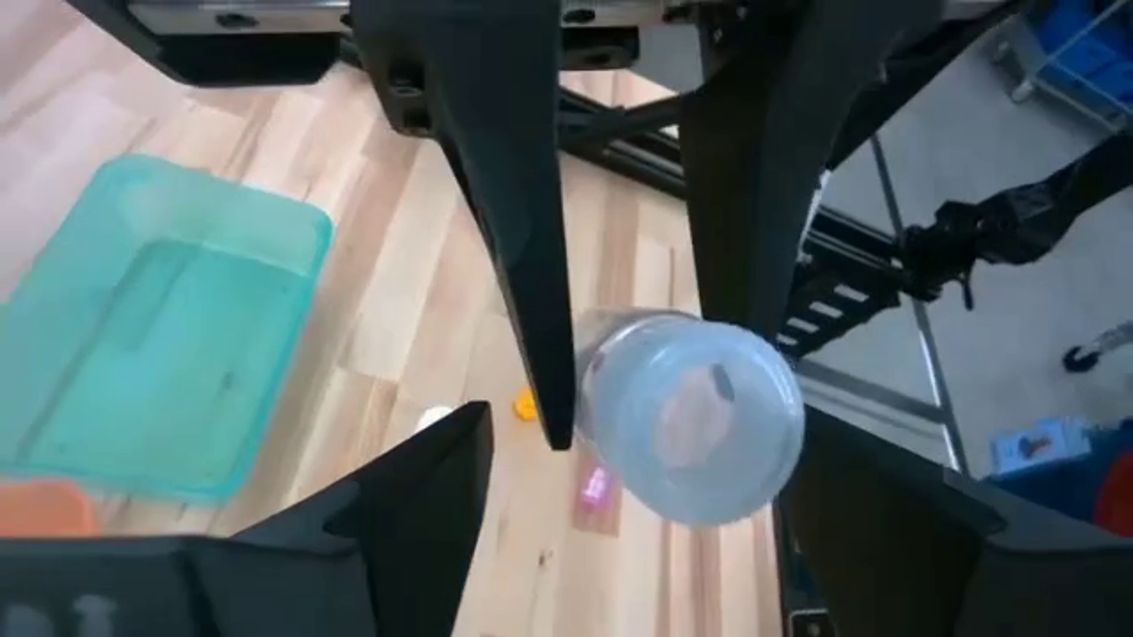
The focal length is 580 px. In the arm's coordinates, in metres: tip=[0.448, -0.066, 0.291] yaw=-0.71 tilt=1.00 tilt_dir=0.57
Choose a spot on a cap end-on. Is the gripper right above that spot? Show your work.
Cap end-on: at (689, 416)
Where the gripper would land: (624, 423)
Gap right in the image: about -0.001 m
Gap up in the image: about -0.008 m
Image right, in the arm's axes = (cos(yaw), sin(yaw)) = (cos(-0.71), sin(-0.71)) = (0.758, -0.652)
Image up, in the arm's axes = (-sin(yaw), cos(yaw)) = (0.652, 0.758)
Move = gap right * image right + gap up * image up = -0.001 * (0.758, -0.652) + (-0.008) * (0.652, 0.758) = (-0.006, -0.005) m
New position = tip + move = (0.448, -0.066) + (-0.006, -0.005) = (0.442, -0.071) m
Length of the move = sqrt((-0.006)^2 + (-0.005)^2) = 0.008 m
Lined up (within 0.02 m)? 0.008 < 0.02, so yes
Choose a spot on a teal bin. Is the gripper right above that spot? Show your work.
Teal bin: at (160, 354)
Where the gripper would land: (624, 423)
Gap right in the image: about -0.161 m
Gap up in the image: about 0.134 m
Image right, in the arm's axes = (cos(yaw), sin(yaw)) = (cos(-0.71), sin(-0.71)) = (0.758, -0.652)
Image up, in the arm's axes = (-sin(yaw), cos(yaw)) = (0.652, 0.758)
Move = gap right * image right + gap up * image up = -0.161 * (0.758, -0.652) + 0.134 * (0.652, 0.758) = (-0.035, 0.207) m
New position = tip + move = (0.448, -0.066) + (-0.035, 0.207) = (0.413, 0.141) m
Length of the move = sqrt((-0.035)^2 + 0.207^2) = 0.210 m
Lined up (within 0.02 m)? 0.210 >= 0.02, so no
